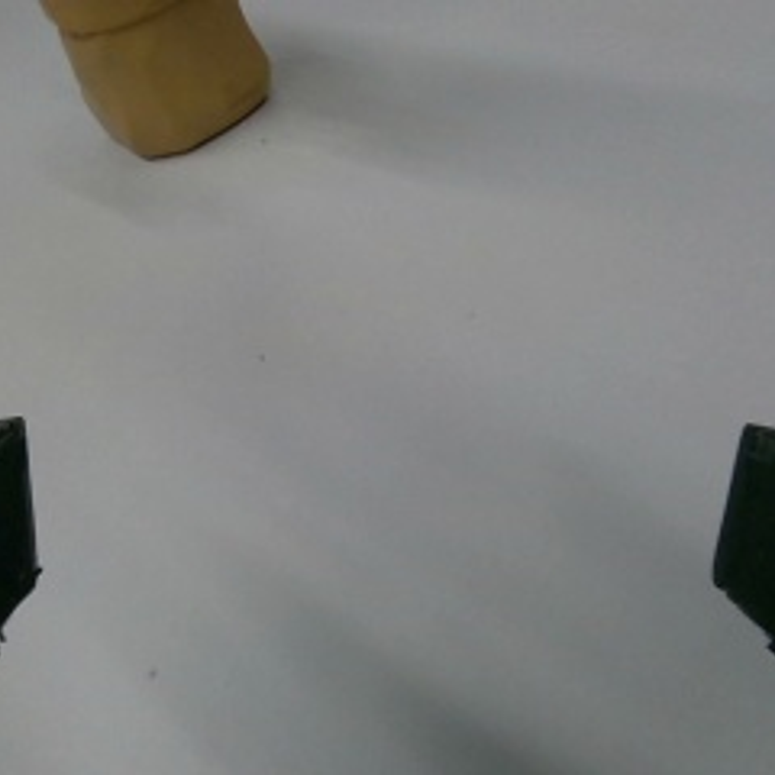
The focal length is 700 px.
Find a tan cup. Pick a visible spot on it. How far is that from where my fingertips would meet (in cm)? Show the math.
Where the fingertips would meet: pixel (357, 442), depth ≈ 11.2 cm
Tan cup: pixel (169, 56), depth ≈ 27.8 cm
Ahead = object depth - fingertip depth = 27.8 - 11.2 = 16.6 cm
Right of the fingertips ≈ -6.1 cm
Down from the fingertips ≈ -14.1 cm
Total distance = √(ahead² + right² + down²) = √(16.6² + (-6.1)² + (-14.1)²) = 22.6 cm
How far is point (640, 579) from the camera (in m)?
0.152
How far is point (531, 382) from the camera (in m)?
0.192
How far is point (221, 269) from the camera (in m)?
0.253
